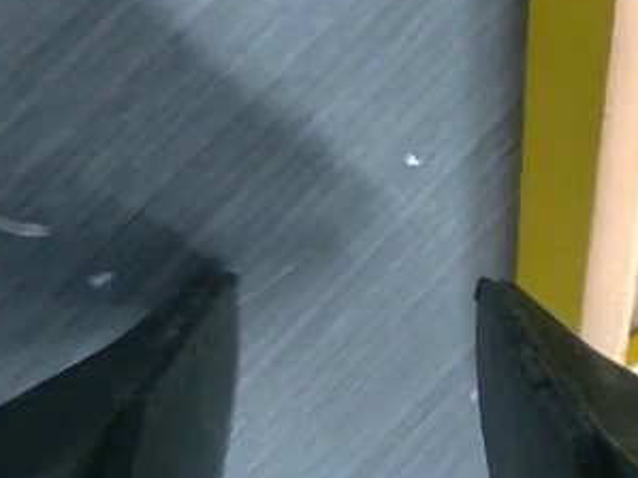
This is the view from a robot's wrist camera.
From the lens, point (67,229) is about 13 cm away.
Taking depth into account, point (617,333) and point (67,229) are 11 cm apart.
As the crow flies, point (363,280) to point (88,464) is 10 cm.
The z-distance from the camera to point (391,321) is 18 cm.
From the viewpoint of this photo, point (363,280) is 17 cm away.
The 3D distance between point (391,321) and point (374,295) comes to 1 cm.
